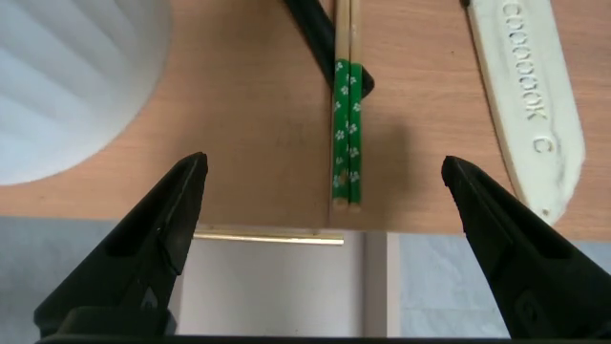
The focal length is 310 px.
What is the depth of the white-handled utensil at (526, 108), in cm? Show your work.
Actual span ≈ 4.8 cm
Edges: (492, 117), (573, 97)
Span in pixels = √((573 − 492)² + (117 − 97)²) = 83 px
Depth = focal length × actual span / span in pixels = 310 × 4.8 / 83 = 17.9 cm
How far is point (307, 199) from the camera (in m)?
0.180
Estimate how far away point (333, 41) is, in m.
0.192
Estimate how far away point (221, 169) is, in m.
0.180
